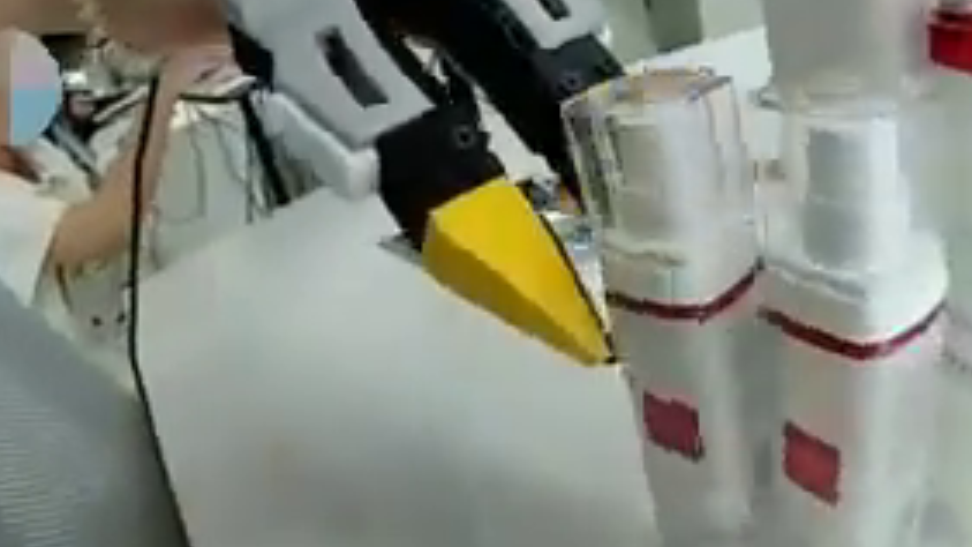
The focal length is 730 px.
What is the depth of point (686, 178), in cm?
12.0
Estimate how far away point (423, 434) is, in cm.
27.5
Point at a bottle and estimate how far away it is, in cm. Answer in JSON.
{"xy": [658, 154], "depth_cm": 11.9}
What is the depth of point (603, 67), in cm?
17.1
